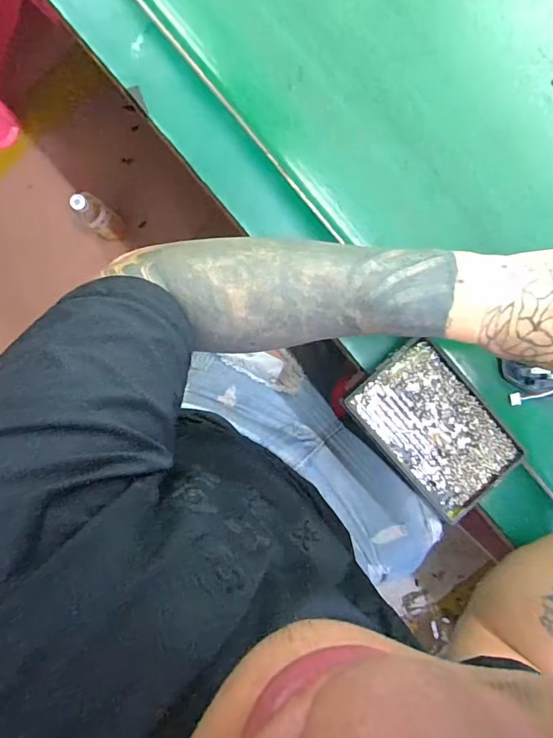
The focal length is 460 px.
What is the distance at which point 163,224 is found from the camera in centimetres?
124.7

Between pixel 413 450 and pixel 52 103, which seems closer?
pixel 413 450

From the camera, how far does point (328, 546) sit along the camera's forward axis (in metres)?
0.391

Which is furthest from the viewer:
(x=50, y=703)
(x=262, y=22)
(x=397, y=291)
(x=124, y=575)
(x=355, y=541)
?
(x=355, y=541)

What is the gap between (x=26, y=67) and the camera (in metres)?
1.030

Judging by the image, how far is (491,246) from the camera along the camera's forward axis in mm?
401

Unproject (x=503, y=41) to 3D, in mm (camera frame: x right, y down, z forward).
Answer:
(189, -273, 383)

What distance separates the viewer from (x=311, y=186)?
38.9 cm

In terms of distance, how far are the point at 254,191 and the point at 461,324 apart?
0.203 meters

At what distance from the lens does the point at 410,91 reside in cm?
38.6

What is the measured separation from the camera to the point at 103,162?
1.169m

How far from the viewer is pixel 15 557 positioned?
0.458ft

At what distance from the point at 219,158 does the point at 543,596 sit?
0.430m

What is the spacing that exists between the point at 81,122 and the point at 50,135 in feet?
0.281

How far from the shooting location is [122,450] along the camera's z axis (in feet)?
0.661

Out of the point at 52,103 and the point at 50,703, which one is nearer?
the point at 50,703

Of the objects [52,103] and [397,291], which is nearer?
[397,291]

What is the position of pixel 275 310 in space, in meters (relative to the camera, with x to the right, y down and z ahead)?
(-0.001, -0.036, 0.289)

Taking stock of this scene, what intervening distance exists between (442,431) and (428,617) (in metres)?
1.092

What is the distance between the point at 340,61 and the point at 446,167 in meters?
0.122

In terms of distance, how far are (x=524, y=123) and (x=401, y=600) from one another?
1202 millimetres

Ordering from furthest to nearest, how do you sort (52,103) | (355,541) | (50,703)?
(52,103) → (355,541) → (50,703)

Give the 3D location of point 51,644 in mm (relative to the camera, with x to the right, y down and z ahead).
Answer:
(-65, 80, 134)
